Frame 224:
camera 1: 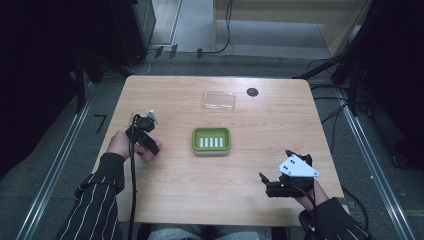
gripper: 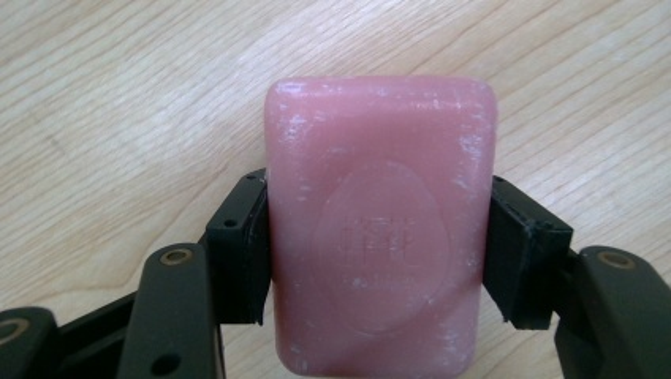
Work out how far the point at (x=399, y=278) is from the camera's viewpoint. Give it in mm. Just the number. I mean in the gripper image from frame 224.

78

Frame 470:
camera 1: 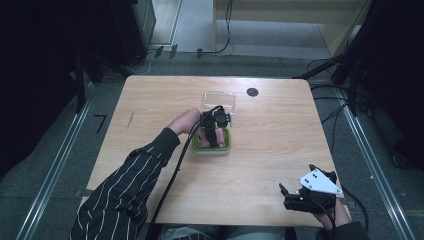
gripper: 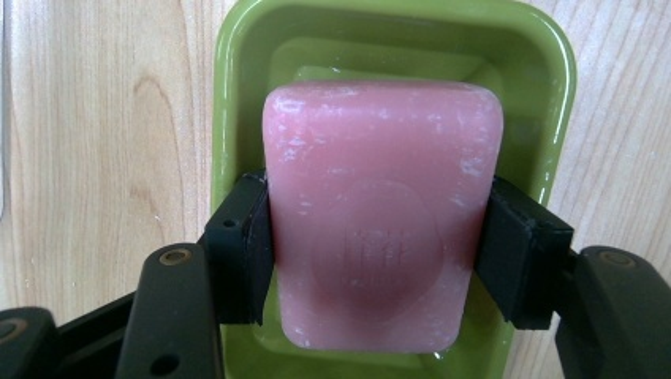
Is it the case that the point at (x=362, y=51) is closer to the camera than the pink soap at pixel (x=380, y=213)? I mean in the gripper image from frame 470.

No

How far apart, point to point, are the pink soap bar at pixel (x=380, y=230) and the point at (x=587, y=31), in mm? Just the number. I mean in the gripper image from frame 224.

101

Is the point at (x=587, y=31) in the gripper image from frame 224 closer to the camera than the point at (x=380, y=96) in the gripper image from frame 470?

No

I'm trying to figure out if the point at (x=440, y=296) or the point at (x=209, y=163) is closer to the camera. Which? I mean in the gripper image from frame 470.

point at (x=440, y=296)

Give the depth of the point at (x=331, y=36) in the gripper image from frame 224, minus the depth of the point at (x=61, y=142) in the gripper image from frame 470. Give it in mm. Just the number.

-24

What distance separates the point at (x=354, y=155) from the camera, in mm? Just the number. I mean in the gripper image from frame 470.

73

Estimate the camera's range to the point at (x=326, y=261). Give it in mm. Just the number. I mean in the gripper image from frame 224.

78

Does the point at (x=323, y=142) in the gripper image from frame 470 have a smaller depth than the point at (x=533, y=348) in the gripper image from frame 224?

Yes

